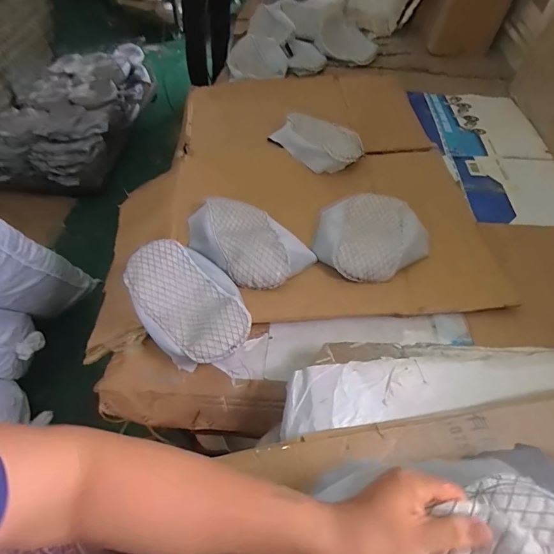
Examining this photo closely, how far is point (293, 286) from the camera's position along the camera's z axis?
906 mm

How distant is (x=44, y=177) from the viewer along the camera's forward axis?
2.02 meters

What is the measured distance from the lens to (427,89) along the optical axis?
5.214ft

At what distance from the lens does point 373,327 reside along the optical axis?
2.799 ft

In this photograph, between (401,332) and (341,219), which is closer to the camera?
(401,332)

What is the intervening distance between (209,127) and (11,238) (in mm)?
748

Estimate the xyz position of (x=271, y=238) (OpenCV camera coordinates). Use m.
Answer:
(-0.013, -0.092, 0.939)

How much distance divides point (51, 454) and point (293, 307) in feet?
2.04

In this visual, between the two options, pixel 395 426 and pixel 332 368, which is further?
pixel 332 368

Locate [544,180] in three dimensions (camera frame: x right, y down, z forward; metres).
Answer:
(0.860, -0.308, 1.267)

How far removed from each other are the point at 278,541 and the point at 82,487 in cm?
15.5

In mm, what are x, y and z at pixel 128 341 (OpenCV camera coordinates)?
(-316, 138, 841)

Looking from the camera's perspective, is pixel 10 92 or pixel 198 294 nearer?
pixel 198 294

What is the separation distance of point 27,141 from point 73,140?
20.7cm

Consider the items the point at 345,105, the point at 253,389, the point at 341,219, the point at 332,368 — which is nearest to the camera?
the point at 332,368

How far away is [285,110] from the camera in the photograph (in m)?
1.39

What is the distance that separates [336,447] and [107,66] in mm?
2555

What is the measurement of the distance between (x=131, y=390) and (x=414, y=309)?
62.1 cm

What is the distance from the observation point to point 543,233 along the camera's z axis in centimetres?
104.6

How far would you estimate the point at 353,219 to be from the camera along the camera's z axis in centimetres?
96.1

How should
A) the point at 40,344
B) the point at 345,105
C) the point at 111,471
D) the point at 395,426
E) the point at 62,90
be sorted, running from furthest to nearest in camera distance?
the point at 62,90 > the point at 345,105 > the point at 40,344 > the point at 395,426 > the point at 111,471

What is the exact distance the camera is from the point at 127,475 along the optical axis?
0.31 metres

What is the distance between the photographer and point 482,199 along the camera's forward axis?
43.60 inches
